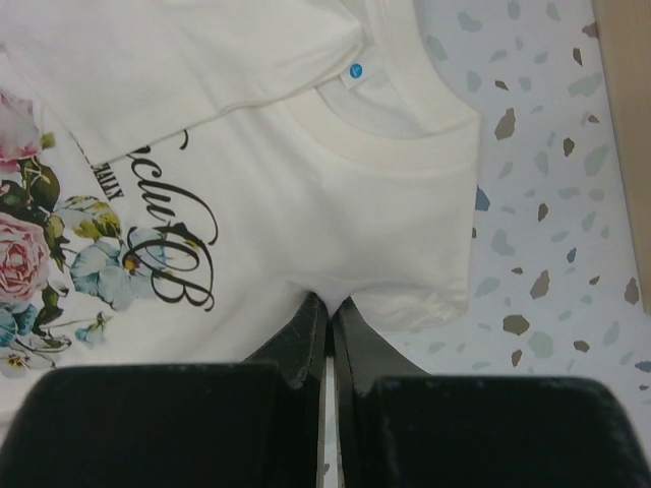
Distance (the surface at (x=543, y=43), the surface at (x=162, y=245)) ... 0.291 m
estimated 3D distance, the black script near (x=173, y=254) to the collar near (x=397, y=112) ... 0.177 m
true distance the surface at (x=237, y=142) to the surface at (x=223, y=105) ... 0.025 m
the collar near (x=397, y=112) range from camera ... 0.267 m
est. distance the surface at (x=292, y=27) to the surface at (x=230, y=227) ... 0.135 m
